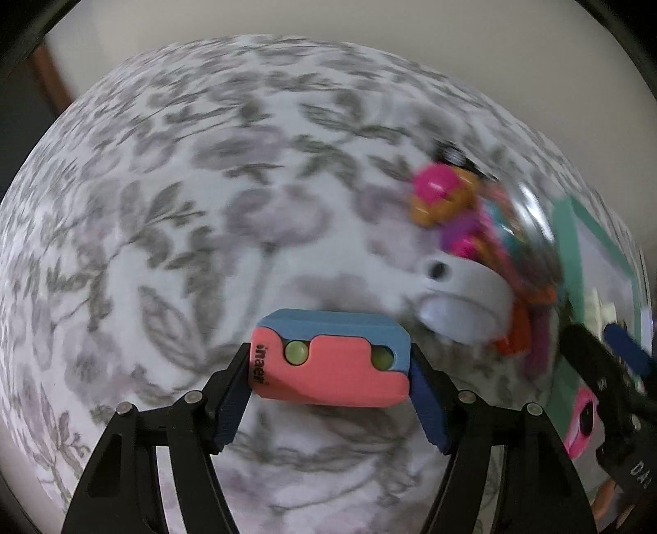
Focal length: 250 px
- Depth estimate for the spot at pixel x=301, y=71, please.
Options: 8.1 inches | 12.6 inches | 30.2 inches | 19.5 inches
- 8.1 inches
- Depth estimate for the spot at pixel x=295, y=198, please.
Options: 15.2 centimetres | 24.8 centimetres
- 15.2 centimetres
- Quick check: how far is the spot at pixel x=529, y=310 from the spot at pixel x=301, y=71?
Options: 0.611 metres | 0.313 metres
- 0.313 metres
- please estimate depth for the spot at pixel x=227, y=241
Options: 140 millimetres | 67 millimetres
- 140 millimetres
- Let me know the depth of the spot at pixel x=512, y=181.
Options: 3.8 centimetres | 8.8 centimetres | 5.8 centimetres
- 8.8 centimetres
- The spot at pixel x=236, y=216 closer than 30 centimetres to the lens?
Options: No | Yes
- Yes
